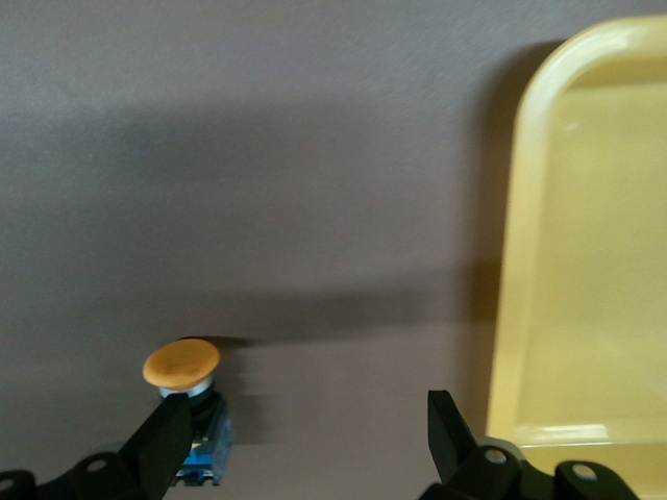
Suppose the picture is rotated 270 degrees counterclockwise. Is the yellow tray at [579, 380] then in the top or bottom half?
bottom

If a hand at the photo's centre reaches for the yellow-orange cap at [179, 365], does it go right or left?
left

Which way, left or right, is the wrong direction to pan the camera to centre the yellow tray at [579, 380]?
left

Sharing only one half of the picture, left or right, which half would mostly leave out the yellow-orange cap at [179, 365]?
right

